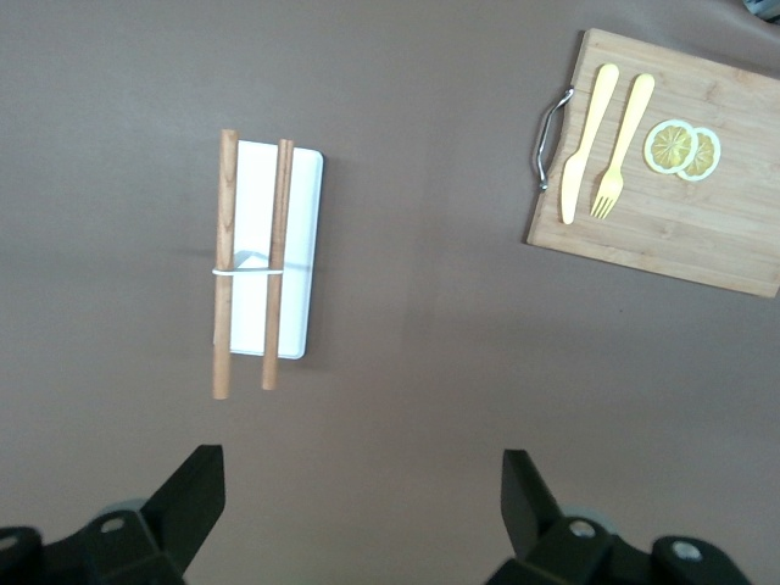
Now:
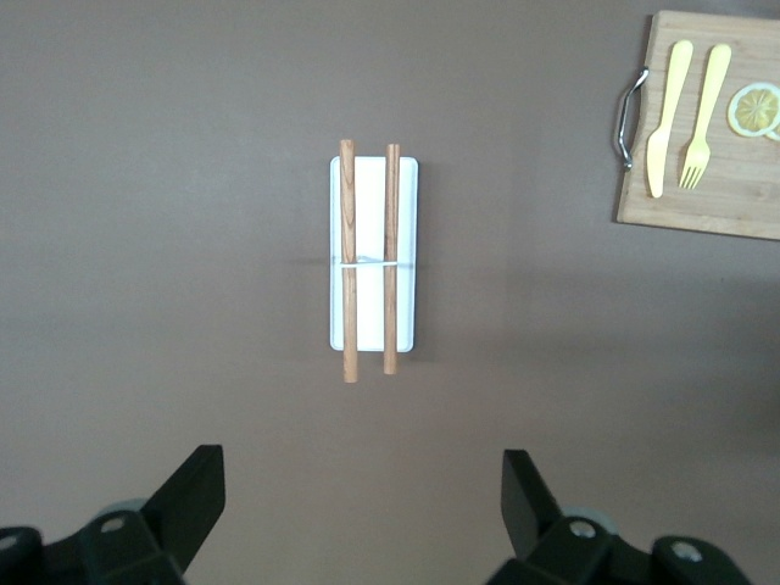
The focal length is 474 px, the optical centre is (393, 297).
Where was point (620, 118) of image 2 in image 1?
[541, 137]
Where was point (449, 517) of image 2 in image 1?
[330, 525]
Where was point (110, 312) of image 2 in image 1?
out of view
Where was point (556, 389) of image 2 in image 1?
[449, 406]
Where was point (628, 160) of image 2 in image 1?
[544, 181]
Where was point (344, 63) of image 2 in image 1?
[248, 32]
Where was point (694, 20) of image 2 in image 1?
[623, 44]
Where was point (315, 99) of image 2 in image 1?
[211, 69]
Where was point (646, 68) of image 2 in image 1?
[571, 88]
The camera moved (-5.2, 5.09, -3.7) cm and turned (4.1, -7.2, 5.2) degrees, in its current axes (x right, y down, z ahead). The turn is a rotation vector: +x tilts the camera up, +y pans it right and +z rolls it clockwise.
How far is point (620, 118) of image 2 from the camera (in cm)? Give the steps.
In image 1: (541, 137)
Lens distortion: small
With the camera's turn undone = (541, 137) rotated by (-4.1, 7.2, -5.2) degrees = (591, 152)
Disparity in y = 152 - 118 = 34 px
Pixels from centre = 152 - 297 = -145 px
Depth = (focal length * move down - pixels from centre * move ahead) / disparity = (474 * 5.09 - (-145) * (-3.7)) / 34 = (2412.66 - 536.5) / 34 = 1876.16 / 34 = 55.2 cm
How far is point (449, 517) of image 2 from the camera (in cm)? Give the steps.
In image 1: (330, 525)
Lens distortion: small
With the camera's turn undone = (330, 525) rotated by (-4.1, 7.2, -5.2) degrees = (412, 569)
Disparity in y = 569 - 517 = 52 px
Pixels from centre = 569 - 297 = 272 px
Depth = (focal length * move down - pixels from centre * move ahead) / disparity = (474 * 5.09 - 272 * (-3.7)) / 52 = (2412.66 - (-1006.4)) / 52 = 3419.06 / 52 = 65.8 cm
